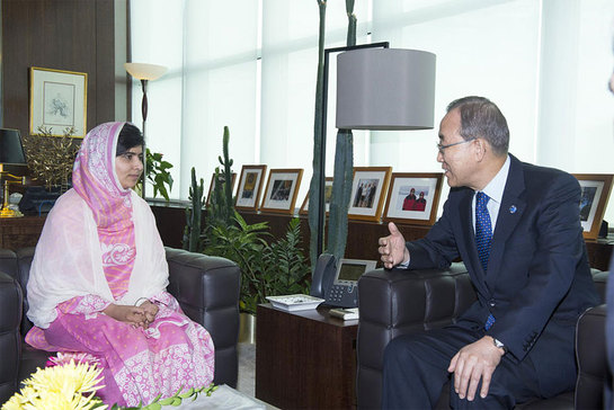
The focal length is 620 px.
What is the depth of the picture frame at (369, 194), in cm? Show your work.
Endpoints: (373, 166), (366, 220)
Actual size ~ 32.7 cm
Size in the image = sqrt((373 - 366)**2 + (220 - 166)**2) = 54 px
Depth = focal length * actual size / size in the image = 620 * 32.7 / 54 = 375.4 cm
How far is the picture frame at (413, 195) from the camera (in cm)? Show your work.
Endpoints: (386, 198), (440, 198)
Actual size ~ 29.9 cm
Size in the image = 440 - 386 = 54 px
Depth = focal length * actual size / size in the image = 620 * 29.9 / 54 = 343.3 cm
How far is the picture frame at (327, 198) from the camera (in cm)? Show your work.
Endpoints: (327, 177), (327, 213)
Actual size ~ 24.1 cm
Size in the image = 213 - 177 = 36 px
Depth = focal length * actual size / size in the image = 620 * 24.1 / 36 = 415.1 cm
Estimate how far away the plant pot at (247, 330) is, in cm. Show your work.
Endpoints: (248, 313), (246, 343)
Actual size ~ 18.4 cm
Size in the image = sqrt((248 - 246)**2 + (343 - 313)**2) = 30 px
Depth = focal length * actual size / size in the image = 620 * 18.4 / 30 = 380.3 cm
